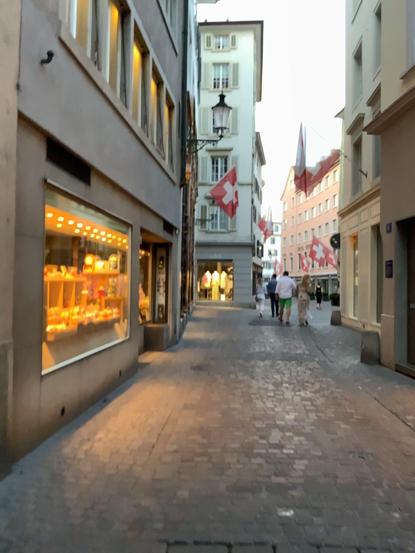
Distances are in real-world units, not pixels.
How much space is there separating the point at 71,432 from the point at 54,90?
115 inches

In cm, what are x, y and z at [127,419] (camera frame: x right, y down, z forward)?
(-76, 144, 447)

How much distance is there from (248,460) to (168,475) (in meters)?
0.65

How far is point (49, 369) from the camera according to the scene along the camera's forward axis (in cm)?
395

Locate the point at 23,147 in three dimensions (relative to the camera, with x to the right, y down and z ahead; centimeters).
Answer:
(-131, -88, 331)

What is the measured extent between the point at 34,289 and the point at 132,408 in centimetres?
201

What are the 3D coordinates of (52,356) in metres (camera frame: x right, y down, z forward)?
(-1.40, 0.78, 4.17)

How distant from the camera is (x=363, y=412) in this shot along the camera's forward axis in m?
4.82

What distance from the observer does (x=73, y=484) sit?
306 centimetres

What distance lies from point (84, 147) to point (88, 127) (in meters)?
0.25

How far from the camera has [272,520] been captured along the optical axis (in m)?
2.65

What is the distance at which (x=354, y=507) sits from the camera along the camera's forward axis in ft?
9.18

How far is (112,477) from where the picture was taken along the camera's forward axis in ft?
10.5

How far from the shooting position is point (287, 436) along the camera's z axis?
161 inches

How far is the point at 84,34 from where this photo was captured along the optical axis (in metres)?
4.53

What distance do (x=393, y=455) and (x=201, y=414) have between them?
6.09ft

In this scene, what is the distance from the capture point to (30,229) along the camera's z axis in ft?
10.9

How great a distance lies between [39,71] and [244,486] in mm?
3404
